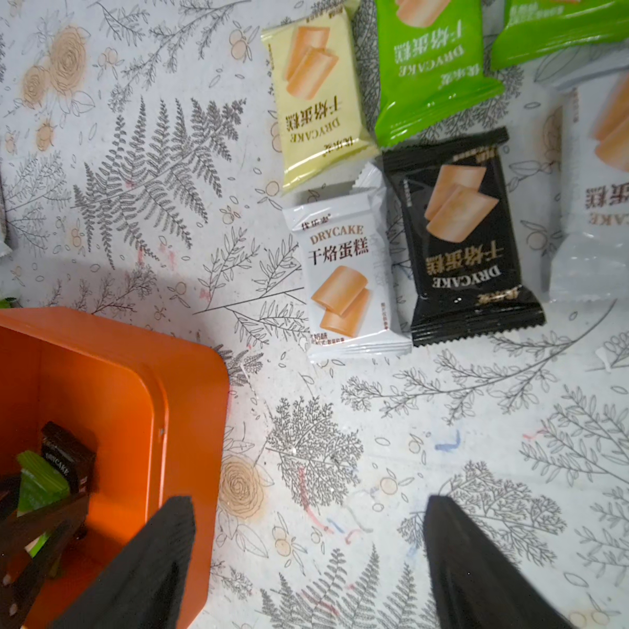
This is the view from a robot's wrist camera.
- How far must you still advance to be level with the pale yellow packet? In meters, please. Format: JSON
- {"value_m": 0.14}
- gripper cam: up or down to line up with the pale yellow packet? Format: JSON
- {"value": "up"}
